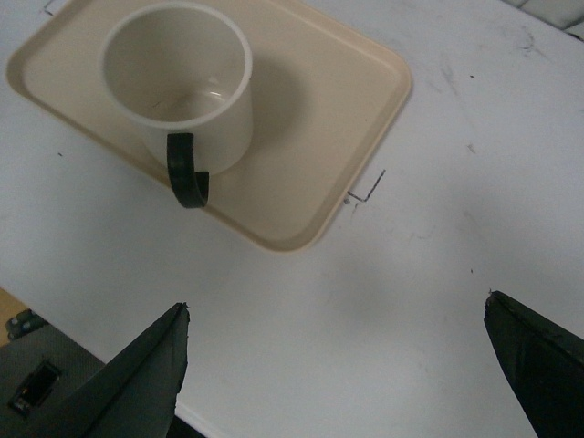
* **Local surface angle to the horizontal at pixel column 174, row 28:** 84°
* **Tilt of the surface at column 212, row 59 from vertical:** 2°
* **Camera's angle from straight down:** 18°
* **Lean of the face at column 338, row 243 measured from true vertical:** 90°
